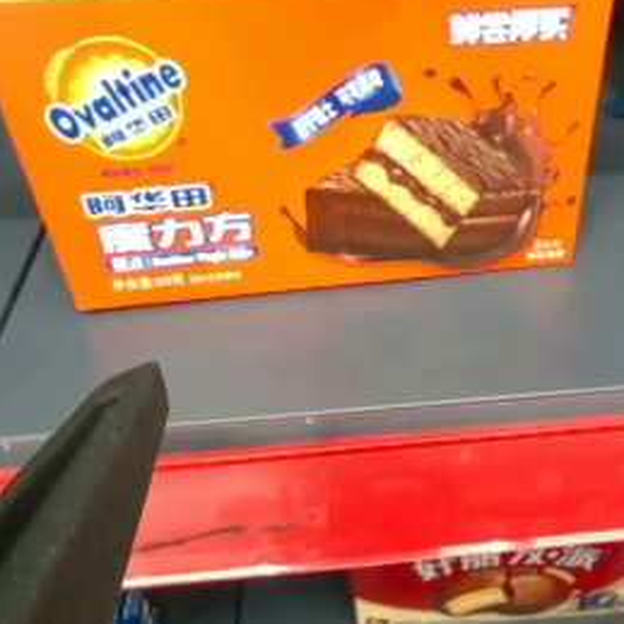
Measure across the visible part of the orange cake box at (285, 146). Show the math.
Actual span ≈ 20.3 cm
Edge pixels: (18, 146), (589, 146)
Apparent span = 589 − 18 = 571 px
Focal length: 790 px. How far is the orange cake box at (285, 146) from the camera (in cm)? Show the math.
Distance = focal length × actual span / apparent span = 790 × 20.3 / 571 = 28.1 cm
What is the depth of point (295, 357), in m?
0.288
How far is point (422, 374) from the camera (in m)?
0.281
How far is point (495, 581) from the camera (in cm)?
66.8
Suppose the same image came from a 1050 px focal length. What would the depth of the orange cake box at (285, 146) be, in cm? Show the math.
Distance = focal length × actual span / apparent span = 1050 × 20.3 / 571 = 37.3 cm
